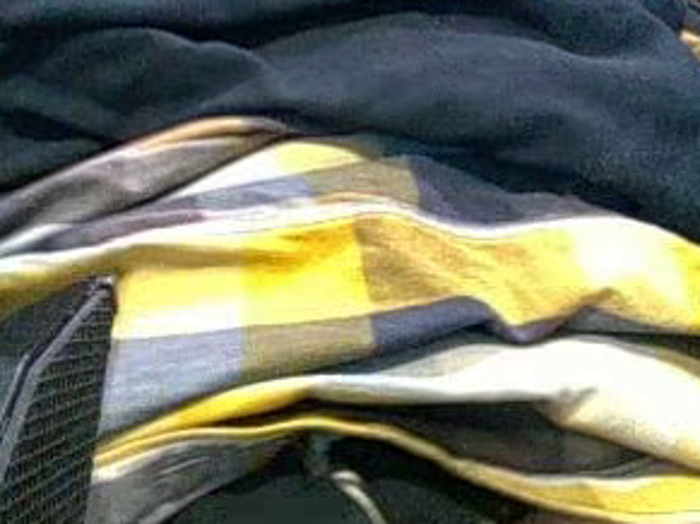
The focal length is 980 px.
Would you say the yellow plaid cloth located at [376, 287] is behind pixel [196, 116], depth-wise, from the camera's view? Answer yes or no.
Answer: no
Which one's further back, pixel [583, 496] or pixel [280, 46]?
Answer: It's pixel [280, 46].
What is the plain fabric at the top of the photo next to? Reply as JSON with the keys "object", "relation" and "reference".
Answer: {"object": "plain dark cloth", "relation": "next to", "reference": "yellow checked cloth"}
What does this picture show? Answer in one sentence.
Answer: It shows a close view of a rumpled yellow, white and grey checked cloth beside a dark cloth, with part of a black gripper at the left edge.
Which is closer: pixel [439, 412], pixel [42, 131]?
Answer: I'd say pixel [439, 412].
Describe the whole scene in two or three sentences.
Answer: A crumpled checked cloth in yellow, white, grey and navy stretches across the middle of the view, with a plain dark cloth bunched up behind it. A black, ridged gripper finger reaches in at the lower left. The fabric lies in loose folds, and parts of it are brightly lit.
